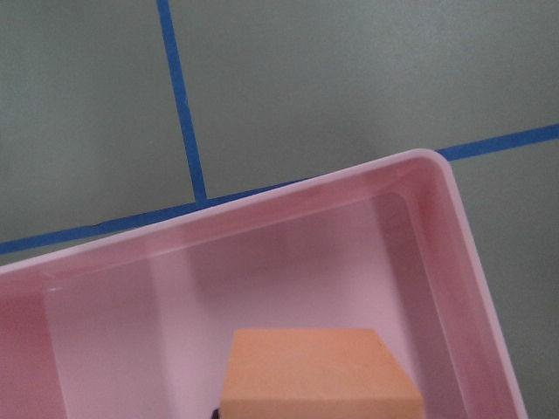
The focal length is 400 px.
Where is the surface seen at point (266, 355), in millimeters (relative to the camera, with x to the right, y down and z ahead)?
(-4, 49, 135)

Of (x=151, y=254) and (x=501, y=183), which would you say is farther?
(x=151, y=254)

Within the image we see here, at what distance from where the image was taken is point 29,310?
0.325 meters

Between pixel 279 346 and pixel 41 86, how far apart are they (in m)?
0.331

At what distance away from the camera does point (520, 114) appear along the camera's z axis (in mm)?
278

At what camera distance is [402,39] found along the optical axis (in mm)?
294

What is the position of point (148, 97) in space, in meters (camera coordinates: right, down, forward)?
(-0.107, -0.091, 0.330)

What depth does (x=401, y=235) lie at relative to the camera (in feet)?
0.939

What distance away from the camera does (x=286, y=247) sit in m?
0.302

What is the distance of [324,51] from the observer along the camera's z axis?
0.304 m

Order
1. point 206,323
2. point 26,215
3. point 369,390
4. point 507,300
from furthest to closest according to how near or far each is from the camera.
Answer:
1. point 26,215
2. point 206,323
3. point 507,300
4. point 369,390

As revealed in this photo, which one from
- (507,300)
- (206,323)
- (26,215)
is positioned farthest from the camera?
(26,215)

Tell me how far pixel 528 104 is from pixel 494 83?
0.027m

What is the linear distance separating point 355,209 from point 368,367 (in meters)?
0.176

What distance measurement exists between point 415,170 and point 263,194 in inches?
3.29

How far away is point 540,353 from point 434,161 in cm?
17.9

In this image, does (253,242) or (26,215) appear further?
(26,215)

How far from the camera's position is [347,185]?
222 mm

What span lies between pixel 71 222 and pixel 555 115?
37.7cm

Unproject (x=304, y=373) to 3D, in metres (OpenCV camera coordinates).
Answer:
(0.008, 0.050, 0.123)

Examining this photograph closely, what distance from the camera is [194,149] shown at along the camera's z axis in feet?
1.056

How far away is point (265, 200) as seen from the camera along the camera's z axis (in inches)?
7.99
